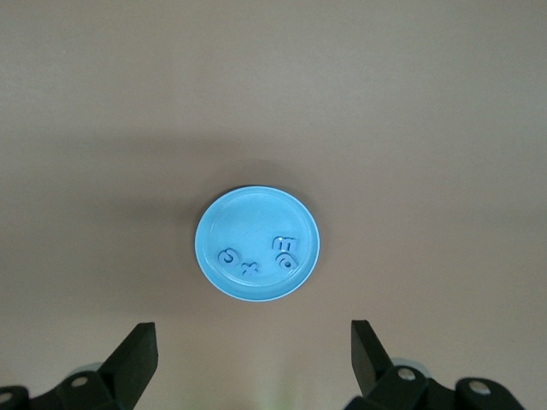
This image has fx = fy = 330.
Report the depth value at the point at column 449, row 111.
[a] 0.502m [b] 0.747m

[a]

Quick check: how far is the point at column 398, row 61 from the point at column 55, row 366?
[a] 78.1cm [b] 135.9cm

[a]

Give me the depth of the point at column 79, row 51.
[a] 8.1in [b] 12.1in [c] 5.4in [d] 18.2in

[d]

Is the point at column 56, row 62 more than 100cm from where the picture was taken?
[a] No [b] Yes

[a]

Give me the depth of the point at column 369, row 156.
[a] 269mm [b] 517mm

[b]

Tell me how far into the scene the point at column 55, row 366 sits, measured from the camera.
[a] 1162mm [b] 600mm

[b]

